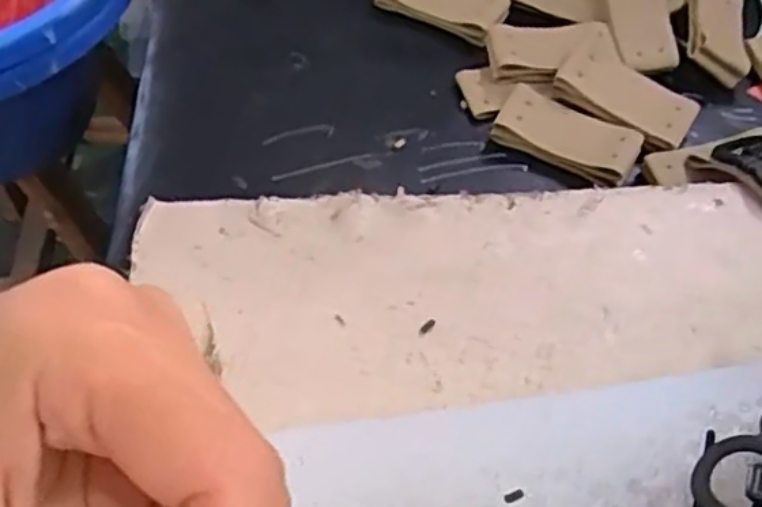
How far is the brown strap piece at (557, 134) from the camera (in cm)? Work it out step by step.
Edges: (500, 109), (634, 165)
True size ~ 6.5 cm
Size in pixels = sqrt((634 - 500)**2 + (165 - 109)**2) = 145 px
Focal length ~ 790 px
Depth = focal length * true size / size in pixels = 790 * 6.5 / 145 = 35.4 cm
